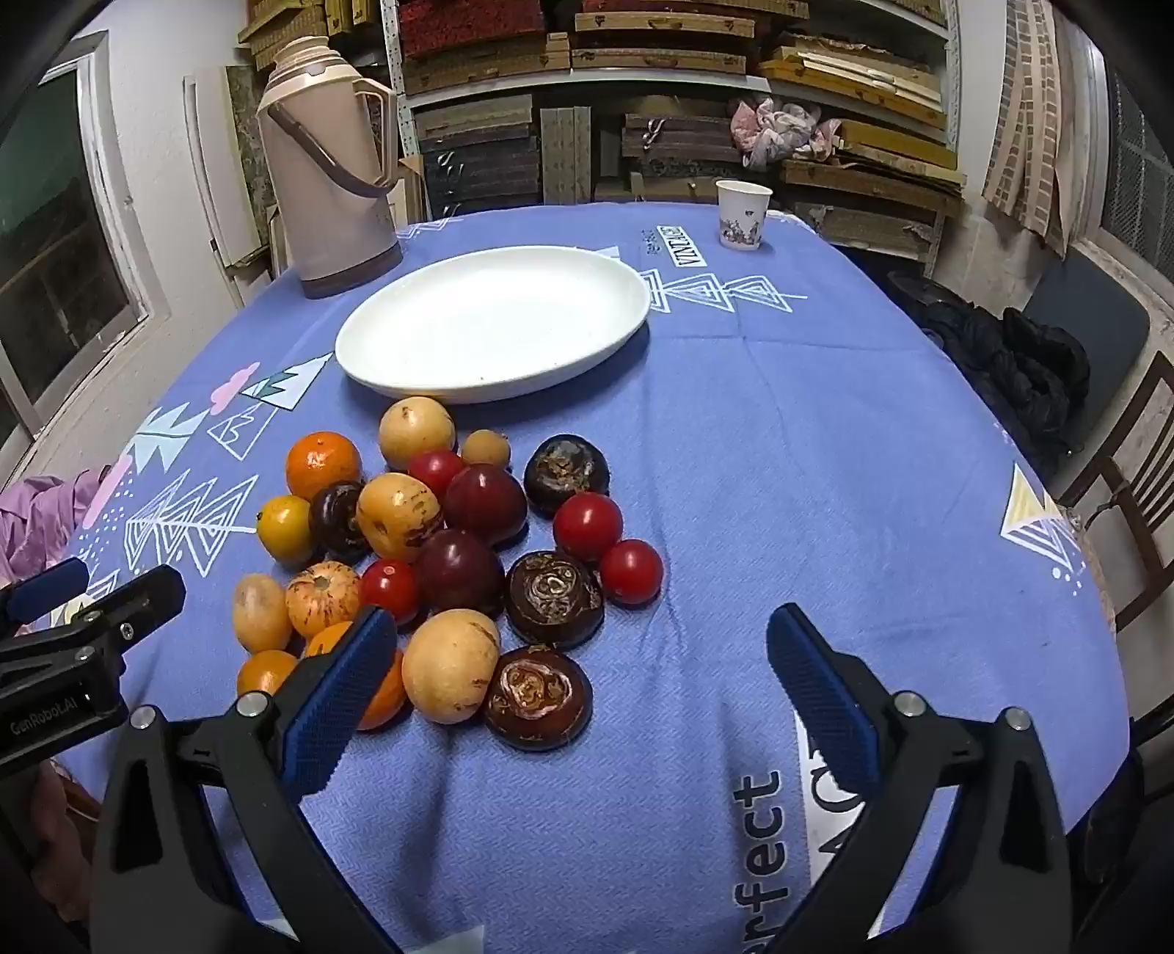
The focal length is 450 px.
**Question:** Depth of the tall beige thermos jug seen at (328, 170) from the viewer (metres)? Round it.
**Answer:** Roughly 0.38 metres.

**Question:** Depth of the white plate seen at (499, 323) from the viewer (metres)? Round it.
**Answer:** Roughly 0.37 metres.

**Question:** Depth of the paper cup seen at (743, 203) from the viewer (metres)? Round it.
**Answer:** Roughly 0.44 metres.

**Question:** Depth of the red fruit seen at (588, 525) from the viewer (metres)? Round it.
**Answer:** Roughly 0.20 metres.

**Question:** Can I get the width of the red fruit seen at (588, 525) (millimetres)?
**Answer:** Roughly 31 millimetres.

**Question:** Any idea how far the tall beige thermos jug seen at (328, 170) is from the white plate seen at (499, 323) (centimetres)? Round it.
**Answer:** Roughly 33 centimetres.

